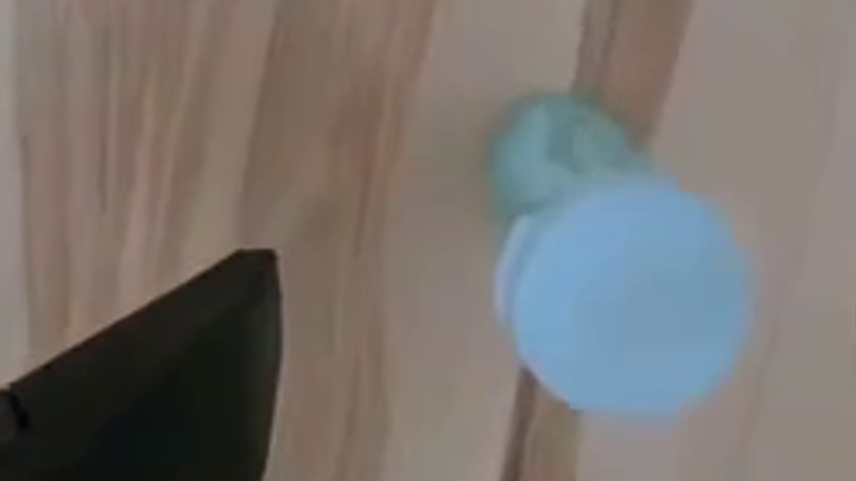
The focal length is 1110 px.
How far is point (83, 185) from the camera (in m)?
0.17
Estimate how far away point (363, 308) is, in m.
0.18
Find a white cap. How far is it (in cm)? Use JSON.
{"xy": [622, 281], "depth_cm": 12.1}
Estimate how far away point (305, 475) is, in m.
0.19
